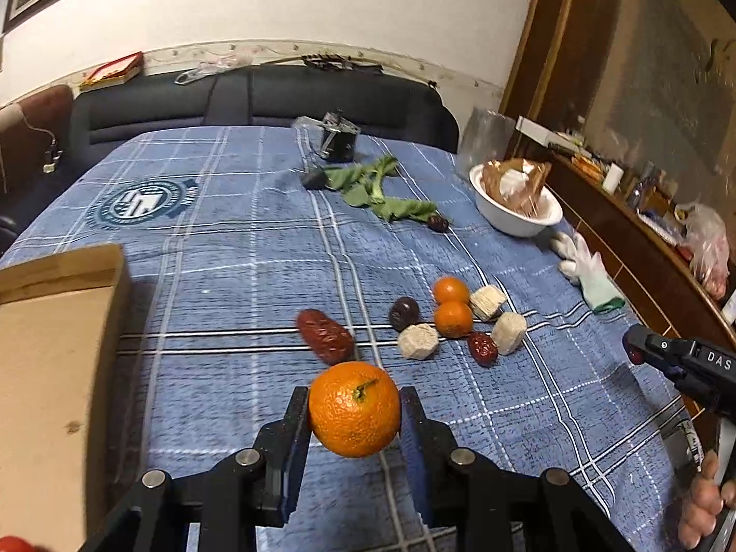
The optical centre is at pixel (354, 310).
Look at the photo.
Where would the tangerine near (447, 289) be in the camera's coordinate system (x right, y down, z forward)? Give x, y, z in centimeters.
[7.7, -1.9, 25.7]

